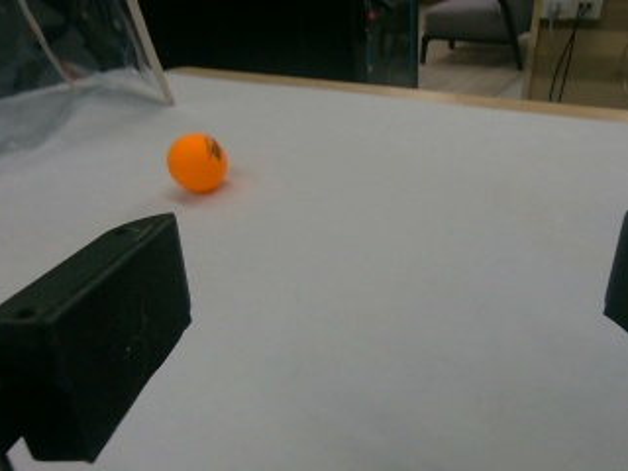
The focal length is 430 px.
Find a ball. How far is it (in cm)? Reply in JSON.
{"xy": [197, 163], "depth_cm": 28.5}
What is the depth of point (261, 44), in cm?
140.3
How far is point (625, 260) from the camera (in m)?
0.083
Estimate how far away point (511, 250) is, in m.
0.227
